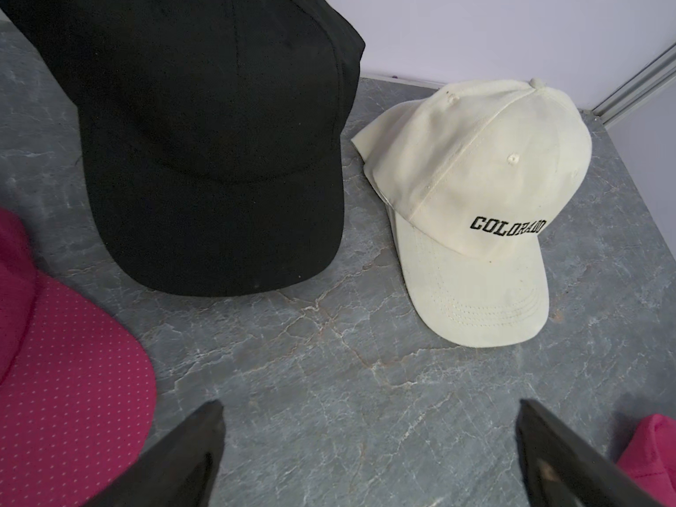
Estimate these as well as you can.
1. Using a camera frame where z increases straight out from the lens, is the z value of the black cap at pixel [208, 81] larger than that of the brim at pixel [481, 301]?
no
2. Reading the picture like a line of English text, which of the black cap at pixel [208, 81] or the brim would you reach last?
the brim
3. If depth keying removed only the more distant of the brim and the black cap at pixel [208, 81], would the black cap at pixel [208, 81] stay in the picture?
yes
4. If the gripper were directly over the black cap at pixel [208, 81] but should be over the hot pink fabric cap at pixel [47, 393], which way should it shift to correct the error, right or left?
left
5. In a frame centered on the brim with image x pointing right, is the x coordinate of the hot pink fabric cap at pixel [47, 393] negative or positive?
negative
